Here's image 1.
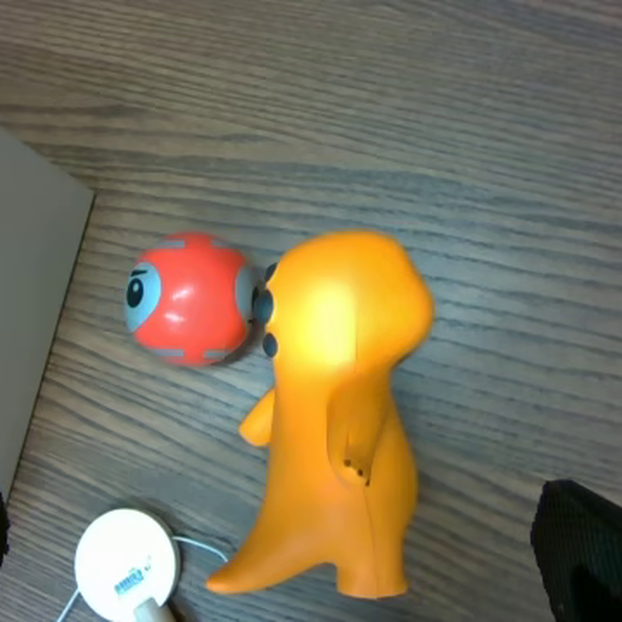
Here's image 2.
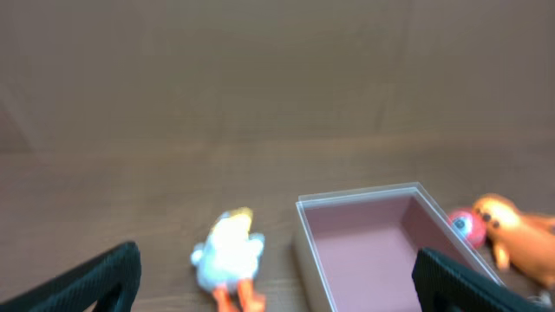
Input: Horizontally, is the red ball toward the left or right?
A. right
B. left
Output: A. right
